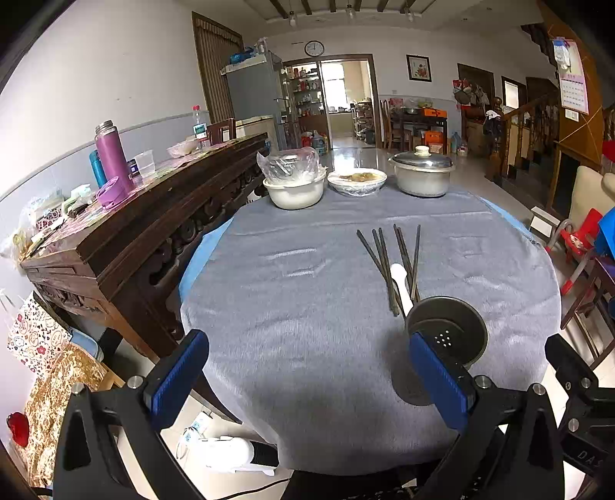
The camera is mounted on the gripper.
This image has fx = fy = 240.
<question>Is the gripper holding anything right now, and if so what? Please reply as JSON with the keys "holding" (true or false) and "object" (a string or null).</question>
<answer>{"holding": false, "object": null}</answer>
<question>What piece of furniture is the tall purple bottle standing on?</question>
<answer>The purple bottle is standing on the dark wooden sideboard against the left wall.</answer>
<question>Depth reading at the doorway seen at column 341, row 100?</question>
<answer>Roughly 12.9 ft</answer>
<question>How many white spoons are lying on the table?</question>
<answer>There is one white spoon on the table.</answer>
